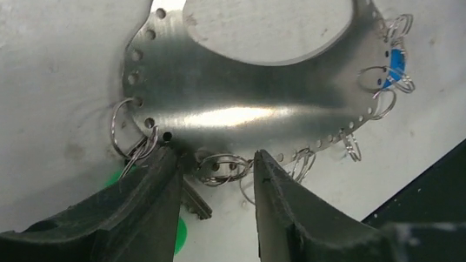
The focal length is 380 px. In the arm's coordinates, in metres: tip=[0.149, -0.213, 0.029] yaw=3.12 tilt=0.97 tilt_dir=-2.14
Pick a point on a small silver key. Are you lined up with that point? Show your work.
Small silver key: at (192, 199)
Going straight down, the gripper lands at: (189, 147)
Error right in the image ≈ 0.002 m
Error up in the image ≈ -0.024 m
Image right, in the arm's axes = (cos(yaw), sin(yaw)) = (cos(3.12), sin(3.12)) = (-1.000, 0.022)
Image up, in the arm's axes = (-sin(yaw), cos(yaw)) = (-0.022, -1.000)
Move = error right * image right + error up * image up = 0.002 * (-1.000, 0.022) + (-0.024) * (-0.022, -1.000) = (-0.001, 0.024) m
Target = tip + move = (0.149, -0.213) + (-0.001, 0.024) = (0.148, -0.189) m
Distance to move = sqrt((-0.001)^2 + 0.024^2) = 0.024 m
Lined up (within 0.02 m)? 0.024 >= 0.02, so no
